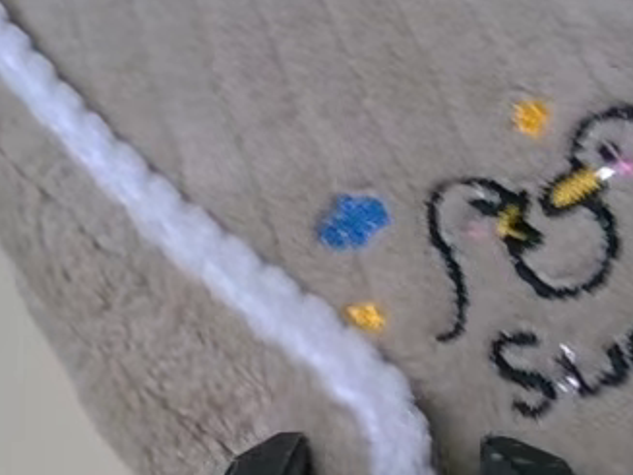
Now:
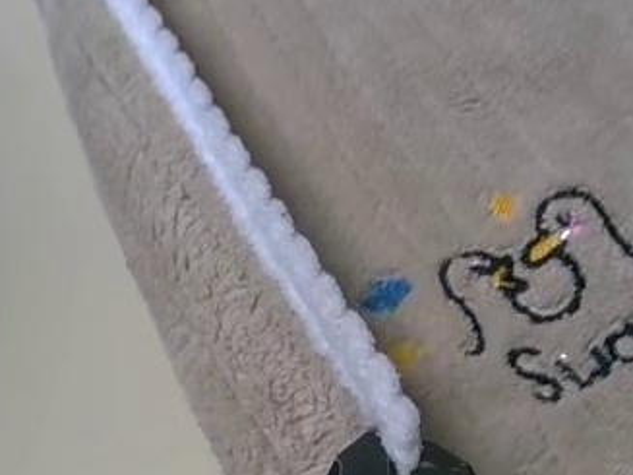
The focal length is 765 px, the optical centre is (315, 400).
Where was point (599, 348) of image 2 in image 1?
[620, 345]
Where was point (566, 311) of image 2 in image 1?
[586, 286]
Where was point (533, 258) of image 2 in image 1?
[557, 203]
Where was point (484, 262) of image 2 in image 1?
[493, 197]
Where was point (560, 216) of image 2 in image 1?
[606, 146]
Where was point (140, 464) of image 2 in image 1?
[16, 418]
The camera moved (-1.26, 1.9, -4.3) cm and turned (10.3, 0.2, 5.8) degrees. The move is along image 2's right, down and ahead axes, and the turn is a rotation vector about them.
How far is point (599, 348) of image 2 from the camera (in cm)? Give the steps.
Match in image 1: (620, 345)
Lens distortion: small
Corrected for the turn = (620, 345) rotated by (-10.3, -0.2, -5.8) degrees = (617, 452)
Disparity in y = 452 − 348 = 104 px
Pixels from centre = 452 − 400 = 52 px
Depth = (focal length × move down − pixels from centre × move ahead) / disparity = (765 × 1.9 − 52 × (-4.3)) / 104 = (1453.5 − (-223.6)) / 104 = 1677.1 / 104 = 16.1 cm
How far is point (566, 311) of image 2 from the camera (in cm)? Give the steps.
Match in image 1: (586, 286)
Lens distortion: small
Corrected for the turn = (586, 286) rotated by (-10.3, -0.2, -5.8) degrees = (574, 398)
Disparity in y = 398 − 311 = 87 px
Pixels from centre = 398 − 400 = -2 px
Depth = (focal length × move down − pixels from centre × move ahead) / disparity = (765 × 1.9 − (-2) × (-4.3)) / 87 = (1453.5 − 8.6) / 87 = 1444.9 / 87 = 16.6 cm
